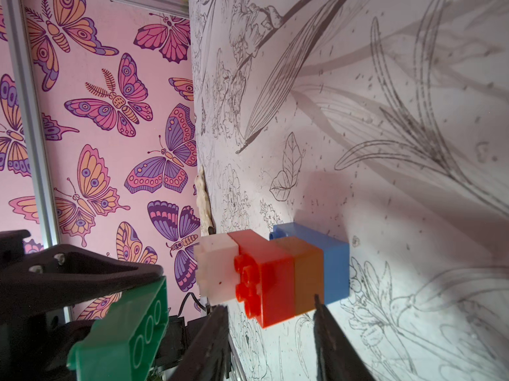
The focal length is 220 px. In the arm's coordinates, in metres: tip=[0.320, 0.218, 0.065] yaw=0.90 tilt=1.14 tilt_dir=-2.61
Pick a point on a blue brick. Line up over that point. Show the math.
Blue brick: at (334, 249)
Going straight down, the gripper lands at: (368, 286)
Gap right in the picture ≈ -0.015 m
Gap up in the picture ≈ 0.016 m
Picture right, in the arm's axes = (cos(yaw), sin(yaw)) = (cos(0.90), sin(0.90)) = (0.622, 0.783)
Picture up, in the arm's axes = (-sin(yaw), cos(yaw)) = (-0.783, 0.622)
Move = gap right * picture right + gap up * picture up = -0.015 * (0.622, 0.783) + 0.016 * (-0.783, 0.622) = (-0.022, -0.002) m
Goal = tip + move = (0.320, 0.218) + (-0.022, -0.002) = (0.298, 0.216) m
Length of the move = sqrt((-0.022)^2 + (-0.002)^2) = 0.022 m
Lined up before moving (within 0.02 m)? 0.022 >= 0.02, so no
